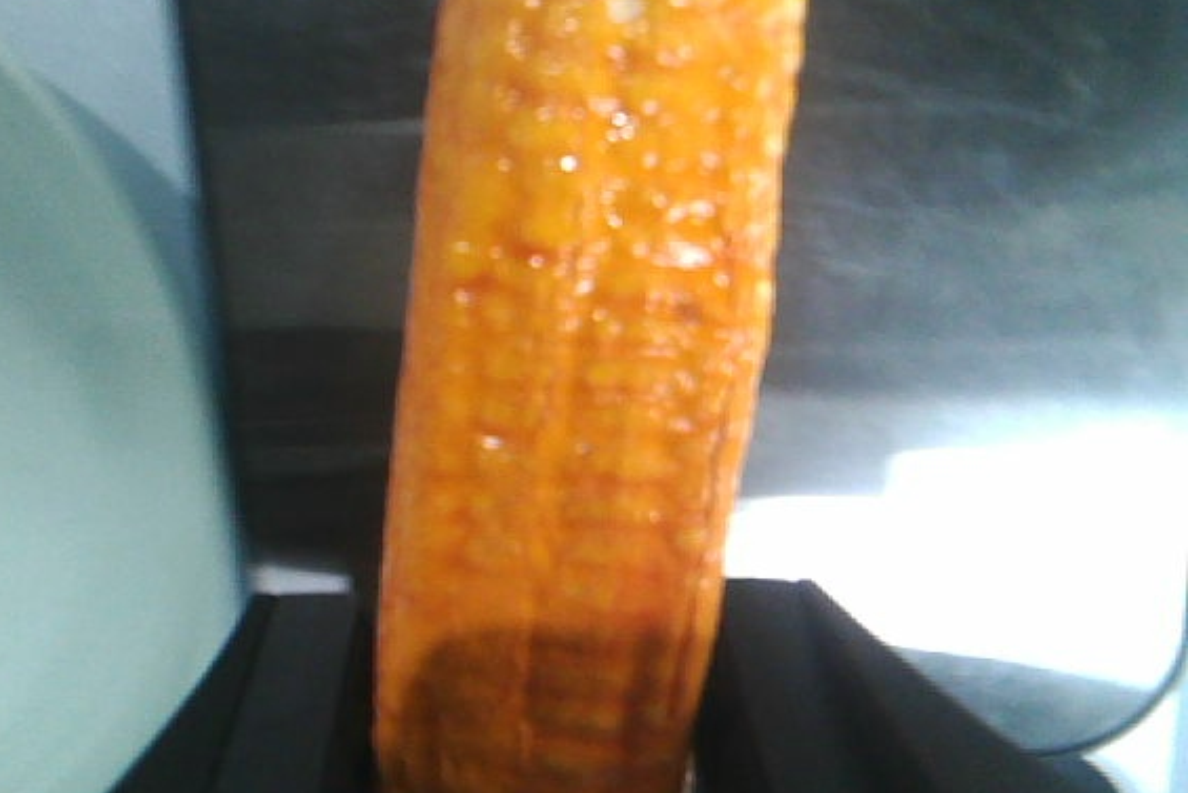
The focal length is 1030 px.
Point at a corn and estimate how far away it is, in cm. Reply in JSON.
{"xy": [610, 104], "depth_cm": 9.0}
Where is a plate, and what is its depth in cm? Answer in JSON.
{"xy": [41, 577], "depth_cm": 19.4}
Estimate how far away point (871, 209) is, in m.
0.143
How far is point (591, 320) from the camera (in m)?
0.093
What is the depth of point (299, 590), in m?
0.160
